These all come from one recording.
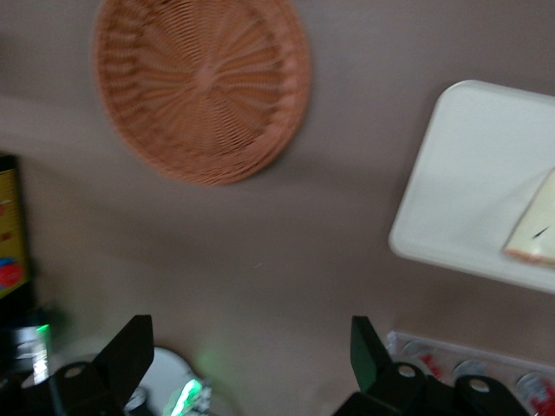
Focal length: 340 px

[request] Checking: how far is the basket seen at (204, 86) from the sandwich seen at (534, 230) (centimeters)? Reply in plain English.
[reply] Estimated: 52.6 cm.
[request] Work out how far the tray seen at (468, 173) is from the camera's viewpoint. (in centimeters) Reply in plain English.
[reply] The depth is 48.1 cm.
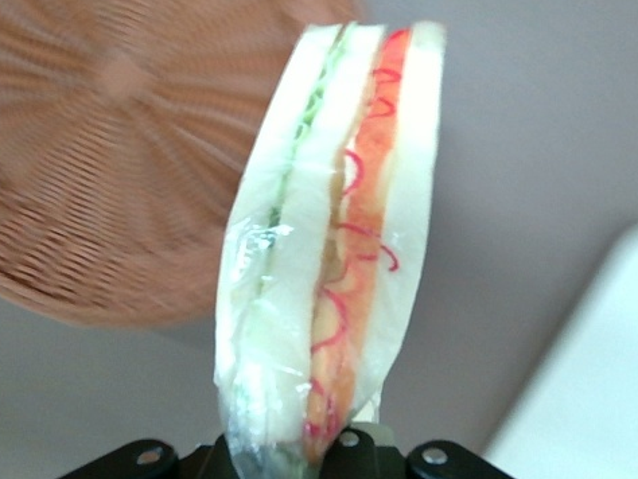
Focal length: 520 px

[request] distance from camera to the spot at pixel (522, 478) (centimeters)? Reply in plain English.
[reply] Roughly 36.0 cm.
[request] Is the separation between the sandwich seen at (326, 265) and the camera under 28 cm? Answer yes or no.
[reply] yes
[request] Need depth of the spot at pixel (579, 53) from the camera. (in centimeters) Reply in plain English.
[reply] The depth is 29.2 cm.
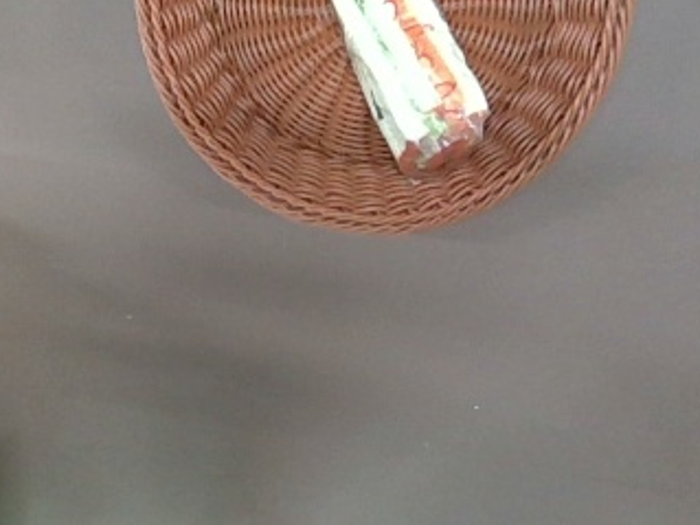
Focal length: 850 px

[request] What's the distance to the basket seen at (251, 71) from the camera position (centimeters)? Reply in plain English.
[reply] Its depth is about 56.7 cm.
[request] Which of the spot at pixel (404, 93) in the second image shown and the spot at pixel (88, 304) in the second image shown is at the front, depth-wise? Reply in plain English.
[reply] The spot at pixel (404, 93) in the second image shown, I think.
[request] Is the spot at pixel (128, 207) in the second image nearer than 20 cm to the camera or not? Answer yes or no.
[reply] no
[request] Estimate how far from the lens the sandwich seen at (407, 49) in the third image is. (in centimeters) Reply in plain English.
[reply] It's roughly 47.5 cm from the lens.
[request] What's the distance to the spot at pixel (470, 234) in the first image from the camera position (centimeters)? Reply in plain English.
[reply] Its depth is about 51.2 cm.
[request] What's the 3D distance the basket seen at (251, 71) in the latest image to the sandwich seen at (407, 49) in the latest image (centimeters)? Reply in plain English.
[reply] I'd say 13.4 cm.
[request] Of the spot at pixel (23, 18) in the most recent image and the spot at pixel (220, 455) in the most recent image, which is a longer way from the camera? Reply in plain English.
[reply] The spot at pixel (220, 455) in the most recent image is the more distant one.
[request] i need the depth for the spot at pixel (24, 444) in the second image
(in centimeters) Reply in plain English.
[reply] I'd estimate 41.6 cm.
